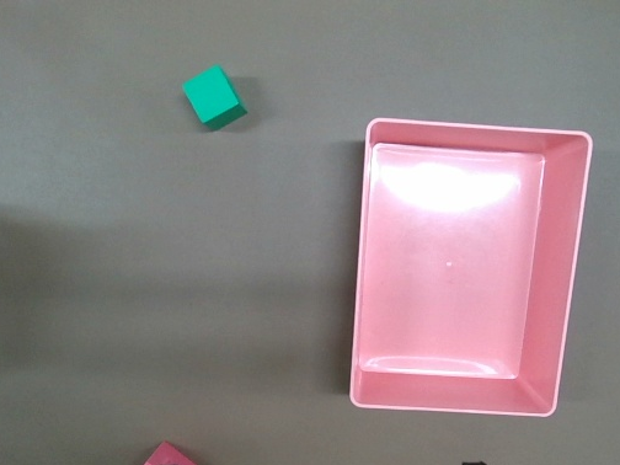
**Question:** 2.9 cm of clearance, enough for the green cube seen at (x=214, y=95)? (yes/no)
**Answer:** No

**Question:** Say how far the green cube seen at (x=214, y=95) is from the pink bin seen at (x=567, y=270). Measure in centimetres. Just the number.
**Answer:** 45.0

